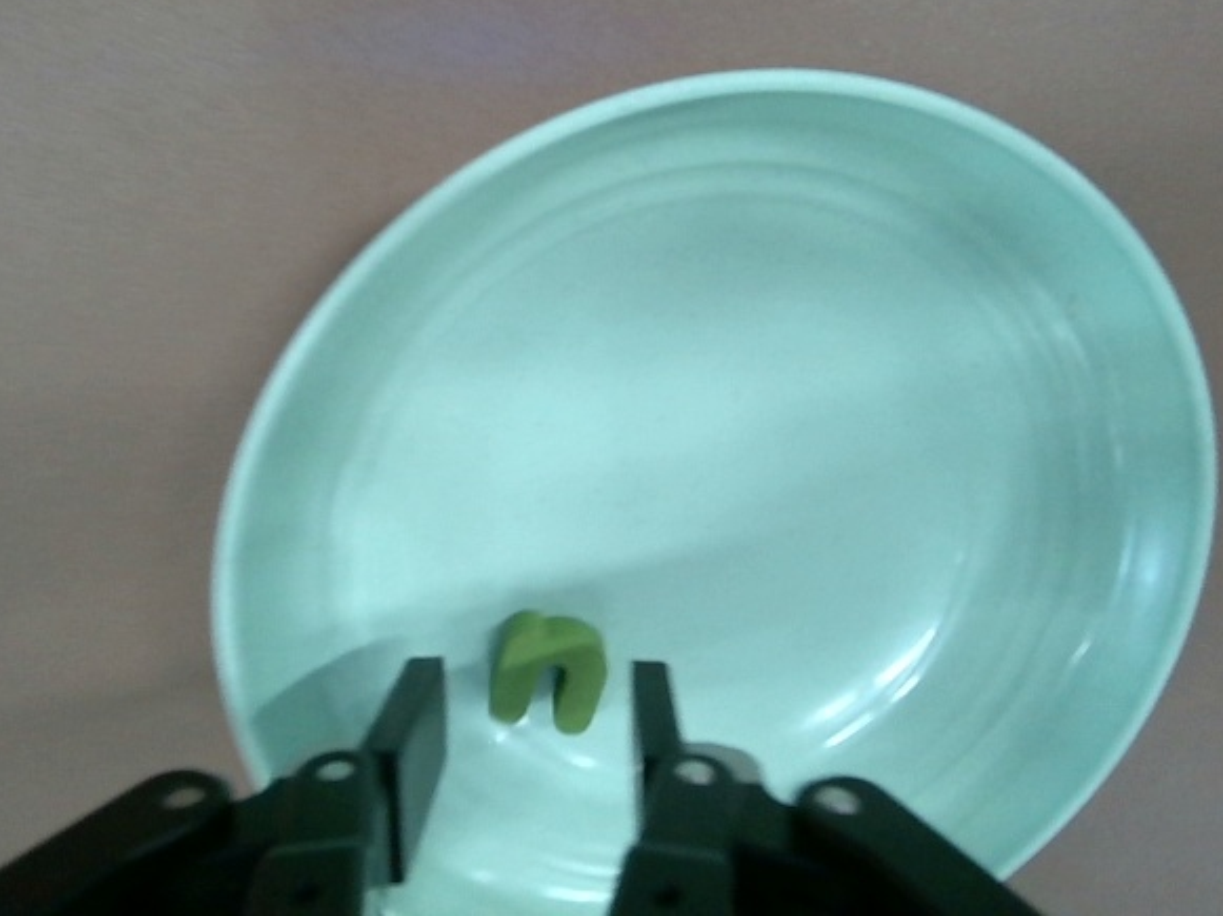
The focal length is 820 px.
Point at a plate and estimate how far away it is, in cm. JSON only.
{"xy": [800, 371], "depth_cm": 16.7}
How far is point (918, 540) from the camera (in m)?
0.181
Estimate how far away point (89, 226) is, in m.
0.146
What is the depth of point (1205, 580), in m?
0.202
